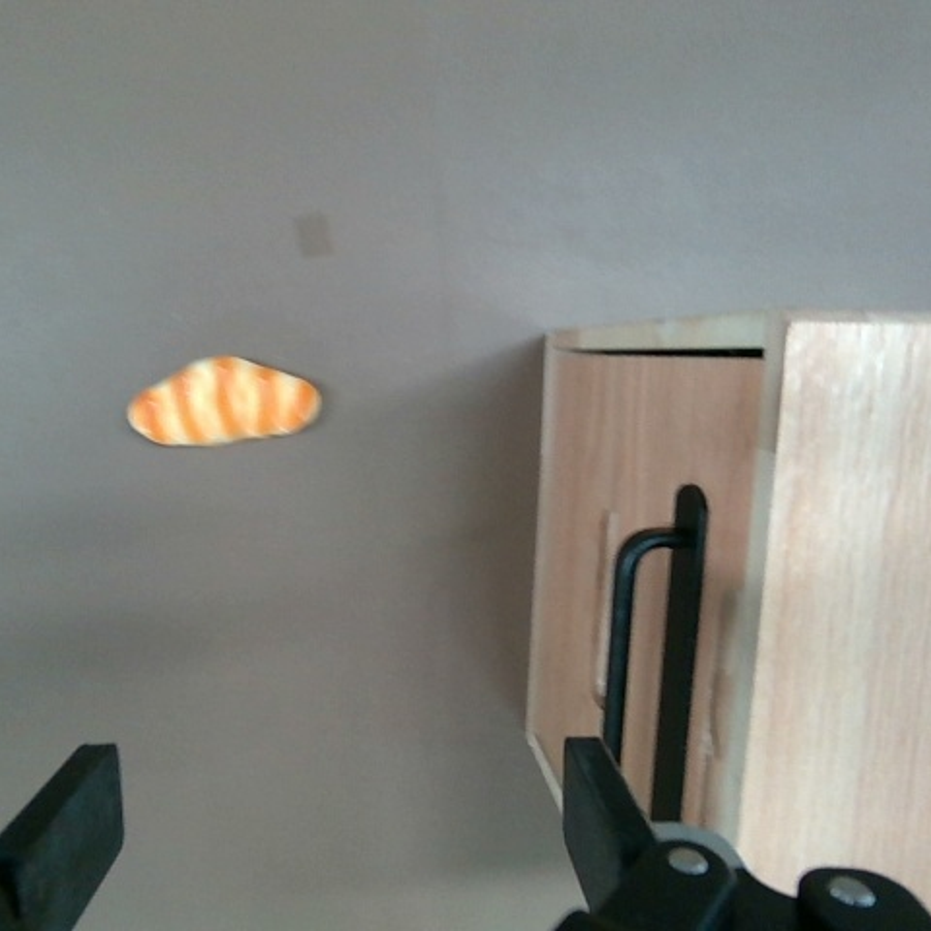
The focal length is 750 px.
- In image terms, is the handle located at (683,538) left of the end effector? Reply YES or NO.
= NO.
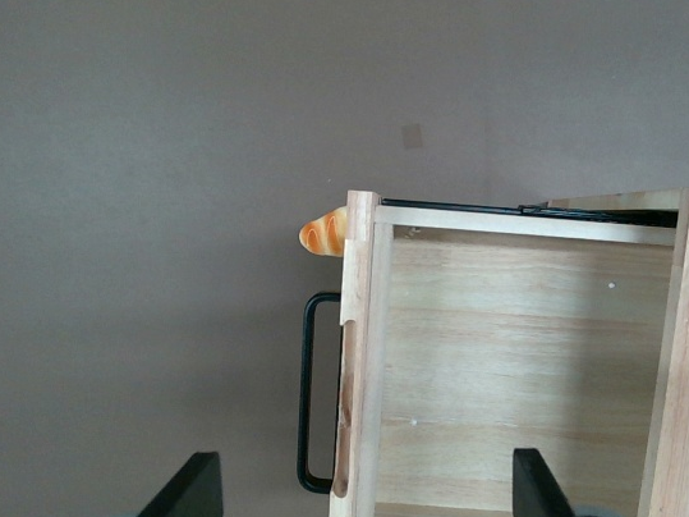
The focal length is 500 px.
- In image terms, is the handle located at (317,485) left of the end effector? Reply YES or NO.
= YES.
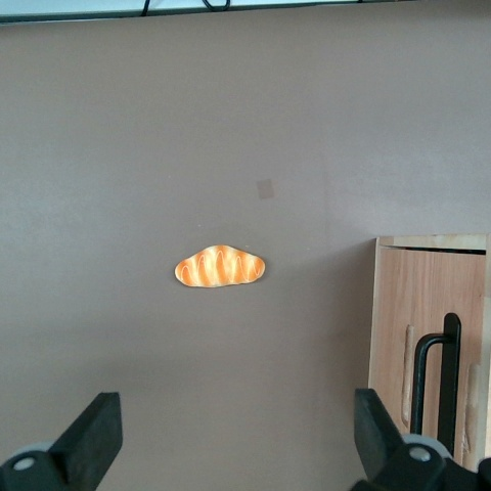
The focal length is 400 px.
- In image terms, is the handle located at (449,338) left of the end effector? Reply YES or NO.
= NO.
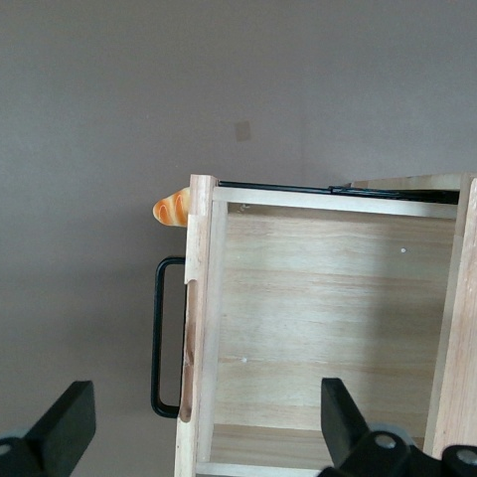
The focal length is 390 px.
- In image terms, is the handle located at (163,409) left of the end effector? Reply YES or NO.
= YES.
